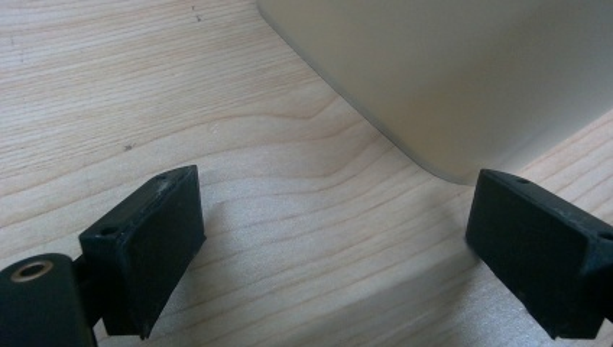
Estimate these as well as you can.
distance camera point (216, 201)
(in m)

The camera is 0.104 m from point (216, 201).

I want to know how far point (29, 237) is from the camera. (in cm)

It's about 9.8 cm away.

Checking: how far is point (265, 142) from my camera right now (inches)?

Roughly 4.5 in.

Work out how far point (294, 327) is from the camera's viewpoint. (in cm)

Around 8.7 cm.

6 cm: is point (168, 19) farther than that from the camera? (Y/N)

Y

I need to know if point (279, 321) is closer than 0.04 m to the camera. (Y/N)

N

